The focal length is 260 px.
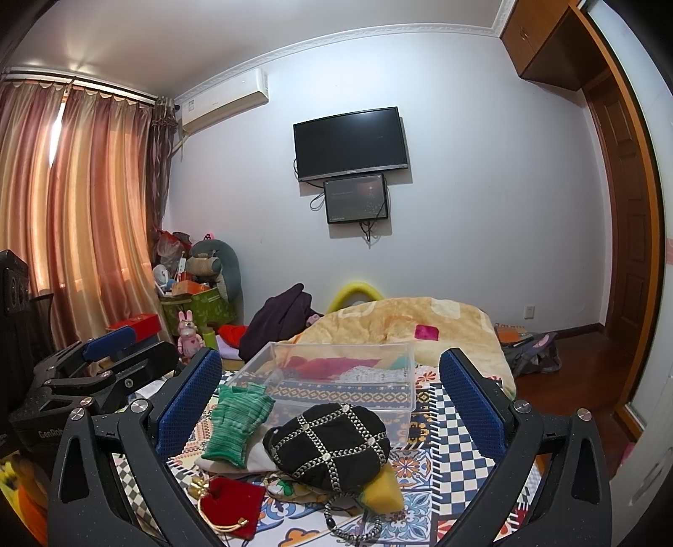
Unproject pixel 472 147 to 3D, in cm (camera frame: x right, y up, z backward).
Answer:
(94.7, 86.8, -137.2)

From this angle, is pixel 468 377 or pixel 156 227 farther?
pixel 156 227

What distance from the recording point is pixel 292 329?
1.031 meters

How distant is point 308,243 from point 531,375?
173.1 centimetres

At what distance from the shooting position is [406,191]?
155.6cm

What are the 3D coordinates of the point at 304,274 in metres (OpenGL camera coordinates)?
(-0.174, 0.030, -1.850)

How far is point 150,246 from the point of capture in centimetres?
181.4

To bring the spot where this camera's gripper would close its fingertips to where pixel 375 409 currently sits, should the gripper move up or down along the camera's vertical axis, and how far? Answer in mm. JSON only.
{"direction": "down", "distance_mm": 106}

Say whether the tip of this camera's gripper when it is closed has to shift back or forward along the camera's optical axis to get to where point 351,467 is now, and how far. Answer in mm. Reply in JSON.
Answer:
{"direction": "forward", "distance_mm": 63}

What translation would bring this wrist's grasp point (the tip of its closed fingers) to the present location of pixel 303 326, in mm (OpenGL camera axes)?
(-107, -162, -946)

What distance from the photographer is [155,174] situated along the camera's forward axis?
176.1cm

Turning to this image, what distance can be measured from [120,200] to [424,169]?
2.189m

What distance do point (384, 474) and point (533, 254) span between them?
6.077 ft

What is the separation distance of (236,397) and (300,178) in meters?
1.596

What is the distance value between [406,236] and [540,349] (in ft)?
3.662

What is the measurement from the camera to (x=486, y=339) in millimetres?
743

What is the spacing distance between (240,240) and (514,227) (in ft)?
6.563

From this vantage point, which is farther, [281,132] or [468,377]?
[281,132]

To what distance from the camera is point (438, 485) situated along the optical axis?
7.74 inches

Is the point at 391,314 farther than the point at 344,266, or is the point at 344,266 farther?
the point at 344,266

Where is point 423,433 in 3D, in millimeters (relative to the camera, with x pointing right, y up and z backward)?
(124, -203, -283)

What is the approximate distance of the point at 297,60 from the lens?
1522mm

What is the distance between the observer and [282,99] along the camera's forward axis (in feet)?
5.323

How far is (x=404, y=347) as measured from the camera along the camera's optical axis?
393mm

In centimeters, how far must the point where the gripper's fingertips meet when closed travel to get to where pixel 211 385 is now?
6.1

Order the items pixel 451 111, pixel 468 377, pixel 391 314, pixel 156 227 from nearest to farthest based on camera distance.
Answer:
pixel 468 377 → pixel 391 314 → pixel 451 111 → pixel 156 227

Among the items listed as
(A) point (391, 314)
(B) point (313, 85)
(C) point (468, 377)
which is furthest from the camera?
(B) point (313, 85)
